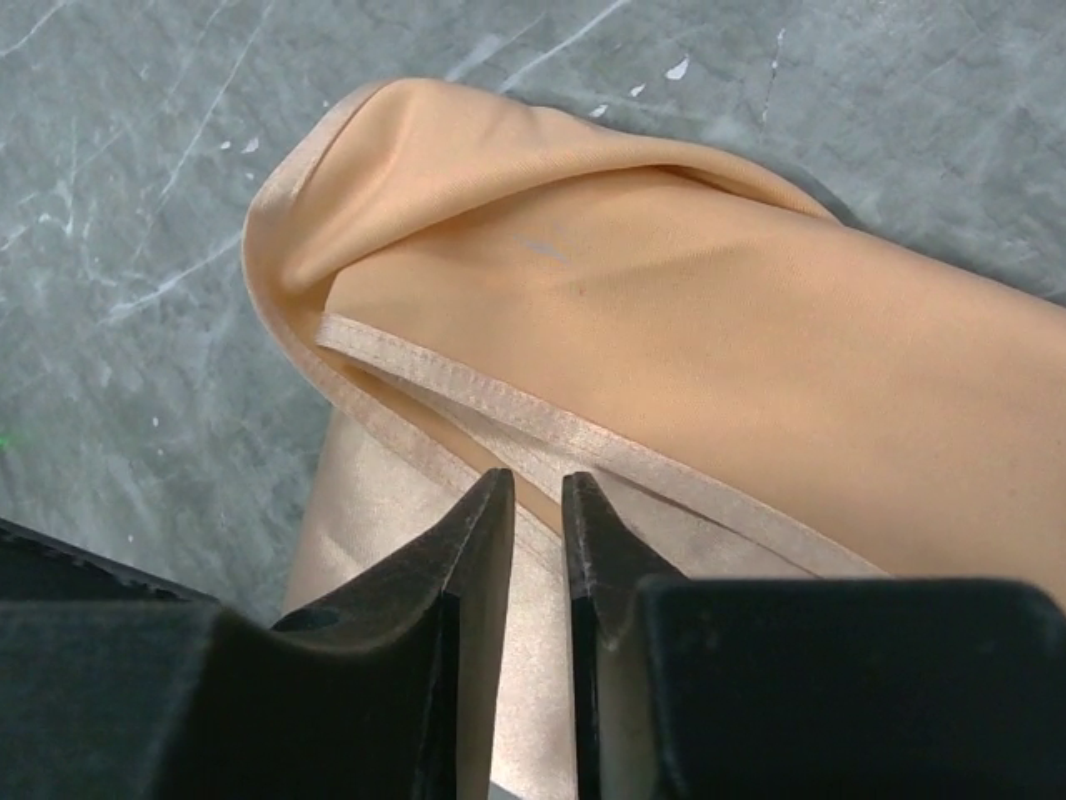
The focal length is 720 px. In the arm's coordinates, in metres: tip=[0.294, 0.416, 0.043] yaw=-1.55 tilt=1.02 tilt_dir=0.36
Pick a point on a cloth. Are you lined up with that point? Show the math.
Cloth: pixel (560, 295)
Where the gripper would land if lowered straight down: (601, 480)
Offset right in the picture ≈ -0.001 m
Offset up in the picture ≈ 0.042 m
Picture right, in the arm's axes = (cos(yaw), sin(yaw)) = (cos(-1.55), sin(-1.55)) = (0.021, -1.000)
Picture up, in the arm's axes = (-sin(yaw), cos(yaw)) = (1.000, 0.021)
Move = offset right · picture right + offset up · picture up = -0.001 · (0.021, -1.000) + 0.042 · (1.000, 0.021) = (0.042, 0.002) m
Target = tip + move = (0.294, 0.416) + (0.042, 0.002) = (0.336, 0.418) m
Length of the move = √(0.042² + 0.002²) = 0.042 m
Lined up (within 0.02 m)? 0.042 ≥ 0.02, so no
